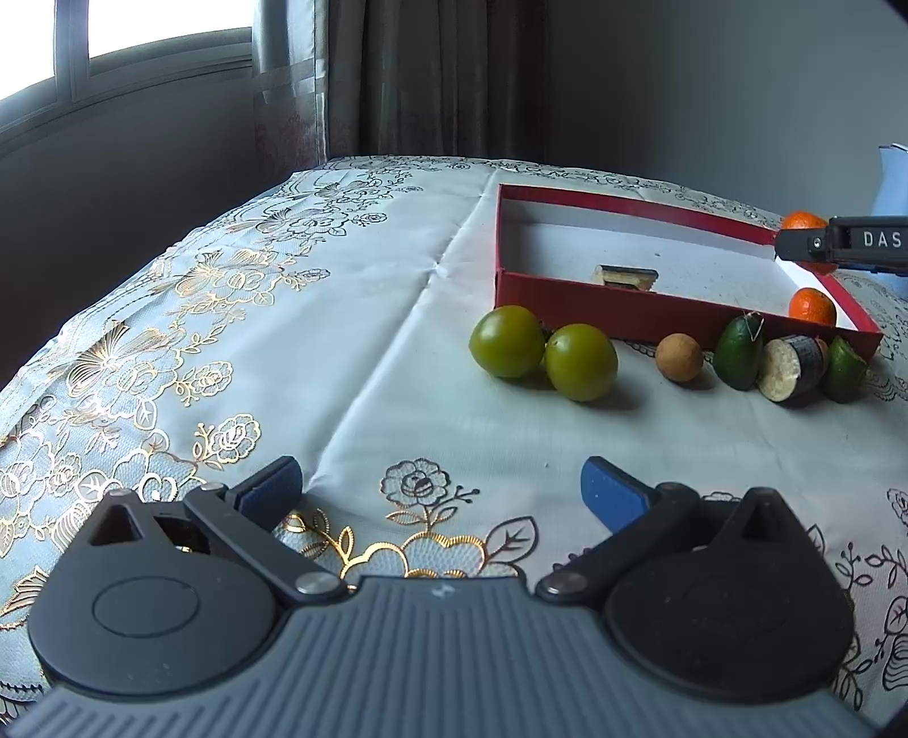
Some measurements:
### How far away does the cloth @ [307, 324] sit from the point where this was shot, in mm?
238 millimetres

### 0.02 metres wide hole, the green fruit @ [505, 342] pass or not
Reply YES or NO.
NO

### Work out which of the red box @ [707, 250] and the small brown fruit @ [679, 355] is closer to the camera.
the small brown fruit

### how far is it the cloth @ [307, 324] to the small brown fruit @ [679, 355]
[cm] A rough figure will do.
20 centimetres

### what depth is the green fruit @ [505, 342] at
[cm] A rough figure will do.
19 centimetres

